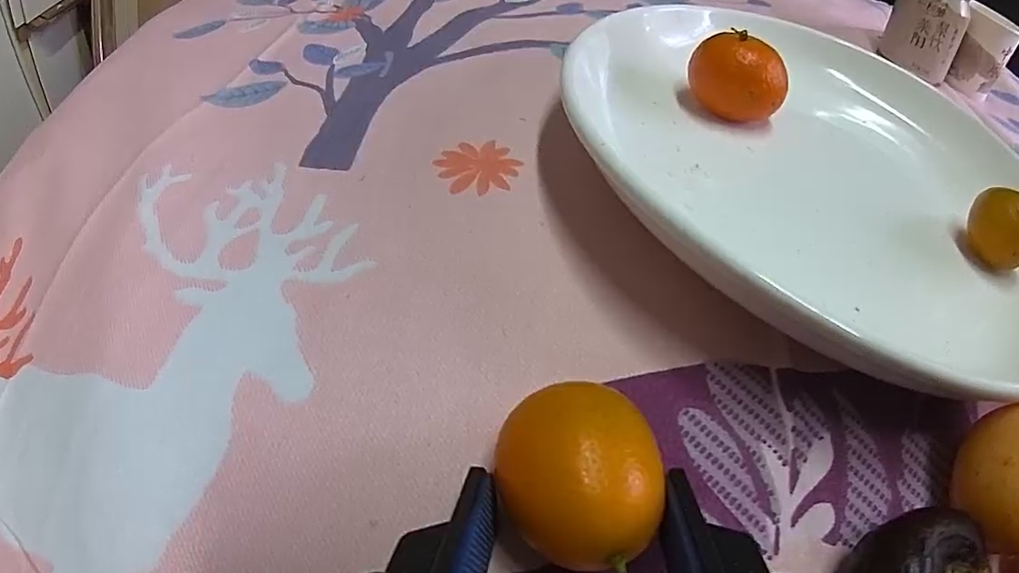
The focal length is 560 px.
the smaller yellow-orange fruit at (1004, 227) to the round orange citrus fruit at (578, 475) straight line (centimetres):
21.0
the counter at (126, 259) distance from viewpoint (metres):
0.148
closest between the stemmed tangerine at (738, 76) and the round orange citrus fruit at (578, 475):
round orange citrus fruit
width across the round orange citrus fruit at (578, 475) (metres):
0.034
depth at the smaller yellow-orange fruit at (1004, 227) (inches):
7.1
